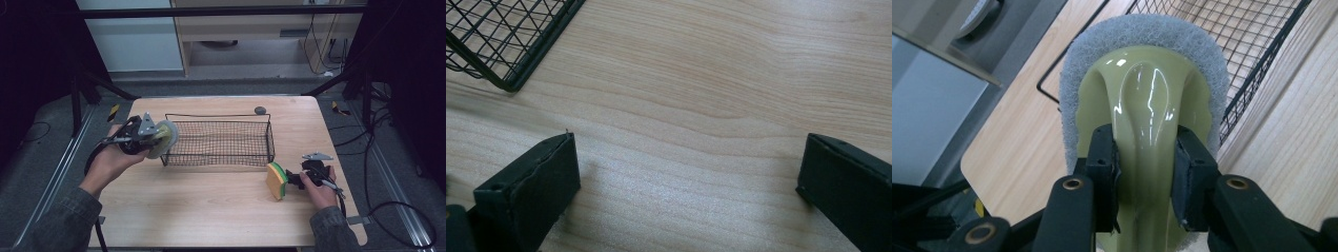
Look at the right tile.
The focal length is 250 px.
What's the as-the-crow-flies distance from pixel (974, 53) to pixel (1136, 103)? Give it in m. 1.809m
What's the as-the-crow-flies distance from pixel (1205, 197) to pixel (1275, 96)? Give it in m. 0.224m
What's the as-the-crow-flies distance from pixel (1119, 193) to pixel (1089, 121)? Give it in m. 0.039m
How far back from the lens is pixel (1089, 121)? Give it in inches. 4.5in
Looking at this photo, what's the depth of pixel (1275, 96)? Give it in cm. 24.8cm
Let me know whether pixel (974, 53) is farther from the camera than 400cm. no
